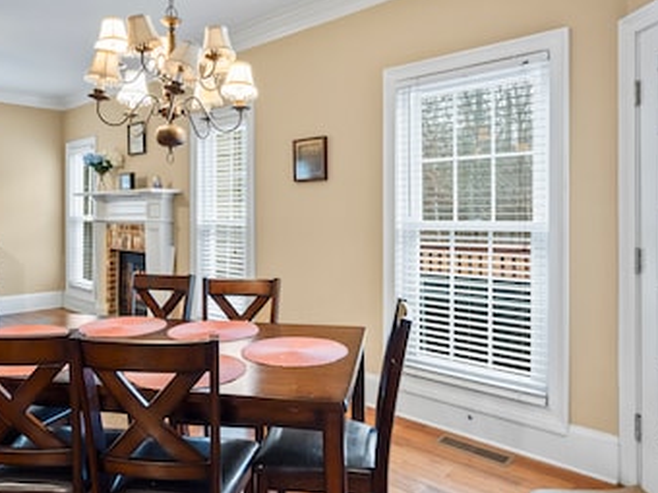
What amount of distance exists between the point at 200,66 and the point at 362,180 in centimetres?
151

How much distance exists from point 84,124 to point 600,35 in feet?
18.1

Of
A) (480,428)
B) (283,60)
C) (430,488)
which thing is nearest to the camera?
(430,488)

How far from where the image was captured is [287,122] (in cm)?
371

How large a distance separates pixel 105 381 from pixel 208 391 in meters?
0.28

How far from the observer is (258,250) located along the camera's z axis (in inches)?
157

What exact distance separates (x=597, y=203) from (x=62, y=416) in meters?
2.49

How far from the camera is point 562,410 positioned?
2703 millimetres

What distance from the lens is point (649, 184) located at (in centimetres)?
233

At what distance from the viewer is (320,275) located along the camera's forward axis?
3.61 metres

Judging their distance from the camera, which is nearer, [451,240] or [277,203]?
[451,240]

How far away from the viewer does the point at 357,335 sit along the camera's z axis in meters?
2.23

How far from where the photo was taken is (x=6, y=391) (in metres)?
1.56

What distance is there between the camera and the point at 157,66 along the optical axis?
2.02 m

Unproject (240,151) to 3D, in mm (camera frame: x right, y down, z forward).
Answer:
(-719, -763, 4108)

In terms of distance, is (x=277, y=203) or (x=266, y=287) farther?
(x=277, y=203)

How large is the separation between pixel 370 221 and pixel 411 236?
11.2 inches

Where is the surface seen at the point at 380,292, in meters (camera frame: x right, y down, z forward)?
(0.30, 0.27, 3.31)

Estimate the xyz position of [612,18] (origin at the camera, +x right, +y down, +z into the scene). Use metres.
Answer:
(1.26, -1.04, 2.43)

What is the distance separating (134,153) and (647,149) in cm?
454

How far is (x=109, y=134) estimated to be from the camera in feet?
18.6

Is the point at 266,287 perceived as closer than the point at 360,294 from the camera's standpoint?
Yes

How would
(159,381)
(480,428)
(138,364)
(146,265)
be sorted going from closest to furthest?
(138,364)
(159,381)
(480,428)
(146,265)
